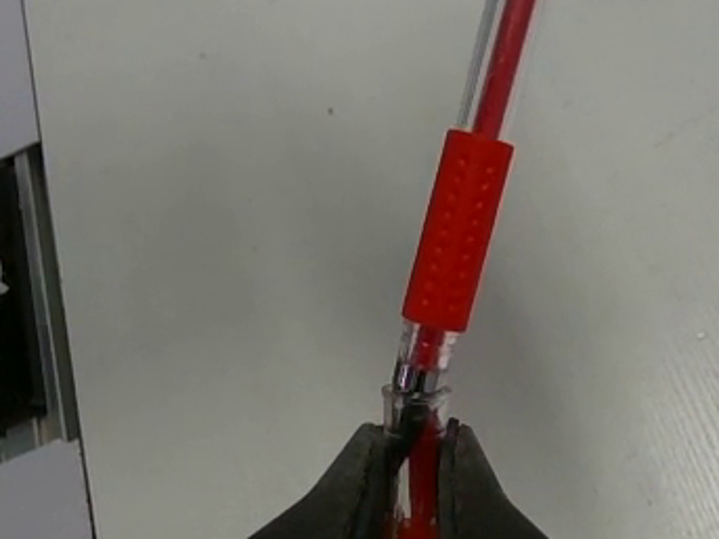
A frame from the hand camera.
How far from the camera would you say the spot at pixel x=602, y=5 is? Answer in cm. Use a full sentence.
From the lens, the spot at pixel x=602, y=5 is about 51.4 centimeters away.
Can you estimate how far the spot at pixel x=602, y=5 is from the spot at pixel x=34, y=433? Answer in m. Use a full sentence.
The distance separating the spot at pixel x=34, y=433 and the spot at pixel x=602, y=5 is roughly 0.439 meters.
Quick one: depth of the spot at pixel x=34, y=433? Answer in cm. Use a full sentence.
Looking through the camera, the spot at pixel x=34, y=433 is about 51.9 centimeters away.
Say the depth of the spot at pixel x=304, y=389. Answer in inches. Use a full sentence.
The z-distance from the camera to the spot at pixel x=304, y=389 is 18.4 inches.
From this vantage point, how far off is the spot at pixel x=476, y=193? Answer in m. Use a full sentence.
In this image, the depth of the spot at pixel x=476, y=193 is roughly 0.120 meters.
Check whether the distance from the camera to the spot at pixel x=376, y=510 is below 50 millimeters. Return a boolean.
false
